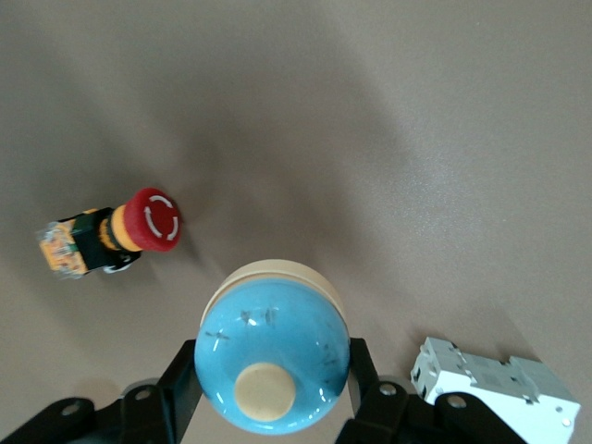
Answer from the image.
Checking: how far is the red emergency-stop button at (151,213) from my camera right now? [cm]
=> 19.7 cm.
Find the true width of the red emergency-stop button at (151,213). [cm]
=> 3.4 cm.
